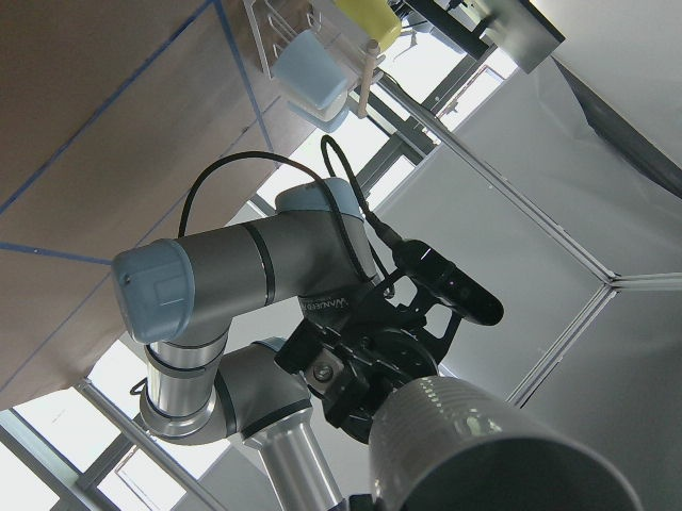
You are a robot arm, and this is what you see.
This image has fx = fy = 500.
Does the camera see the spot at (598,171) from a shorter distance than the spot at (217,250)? No
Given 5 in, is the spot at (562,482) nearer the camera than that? No
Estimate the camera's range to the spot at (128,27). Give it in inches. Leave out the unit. 20.0
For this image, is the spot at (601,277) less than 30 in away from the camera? No
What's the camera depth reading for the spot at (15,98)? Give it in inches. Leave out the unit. 17.9
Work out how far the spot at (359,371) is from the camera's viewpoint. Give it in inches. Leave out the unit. 13.6
